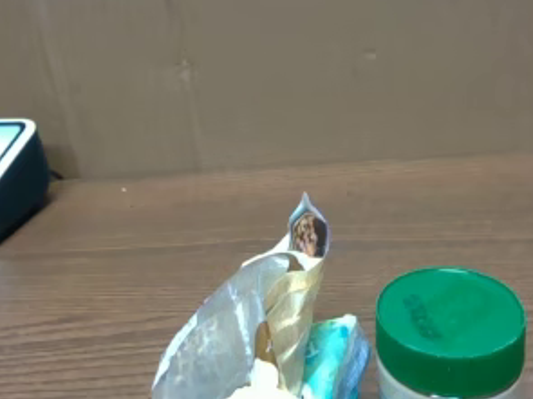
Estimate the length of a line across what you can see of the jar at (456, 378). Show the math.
True span ~ 5.9 cm
Endpoints: (380, 378), (519, 378)
Span in the image = 519 - 380 = 139 px
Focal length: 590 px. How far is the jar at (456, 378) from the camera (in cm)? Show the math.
Depth = focal length * true span / span in the image = 590 * 5.9 / 139 = 25.0 cm
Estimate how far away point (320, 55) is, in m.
0.590
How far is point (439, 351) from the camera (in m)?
0.243
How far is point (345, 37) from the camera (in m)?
0.579
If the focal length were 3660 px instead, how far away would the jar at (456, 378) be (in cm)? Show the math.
Depth = focal length * true span / span in the image = 3660 * 5.9 / 139 = 155.4 cm
